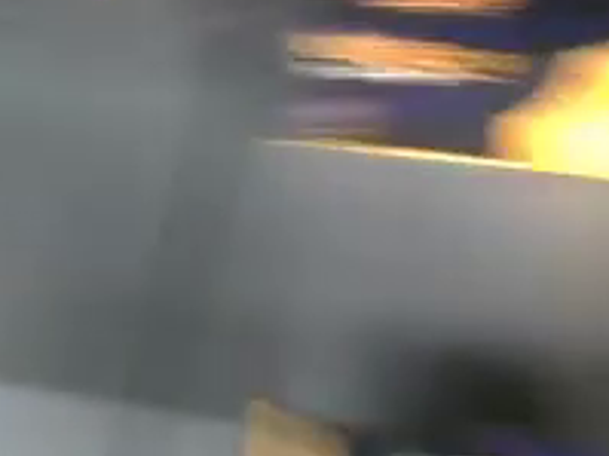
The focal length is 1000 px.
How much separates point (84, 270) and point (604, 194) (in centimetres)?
21.6

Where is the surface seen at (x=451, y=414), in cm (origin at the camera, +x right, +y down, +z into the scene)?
(5.2, 6.6, 36.8)

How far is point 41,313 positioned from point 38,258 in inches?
1.01

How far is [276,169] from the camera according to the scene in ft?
1.401

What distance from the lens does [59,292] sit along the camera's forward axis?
0.390 m

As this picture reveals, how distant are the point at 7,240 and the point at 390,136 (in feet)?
0.531

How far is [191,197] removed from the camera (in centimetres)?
41.9

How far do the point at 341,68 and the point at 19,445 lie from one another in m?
0.184

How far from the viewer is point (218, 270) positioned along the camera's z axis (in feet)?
1.307

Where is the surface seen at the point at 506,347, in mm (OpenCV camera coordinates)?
(75, 44, 383)

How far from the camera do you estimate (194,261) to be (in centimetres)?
40.0

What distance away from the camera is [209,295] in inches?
15.42

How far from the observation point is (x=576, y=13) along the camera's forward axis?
0.350m

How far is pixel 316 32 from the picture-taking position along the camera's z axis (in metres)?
0.374

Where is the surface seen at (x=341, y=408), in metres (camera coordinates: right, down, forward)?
(0.013, 0.064, 0.367)

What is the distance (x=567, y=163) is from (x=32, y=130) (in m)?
0.230

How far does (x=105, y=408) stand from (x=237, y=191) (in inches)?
4.26

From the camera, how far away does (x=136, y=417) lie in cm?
36.1
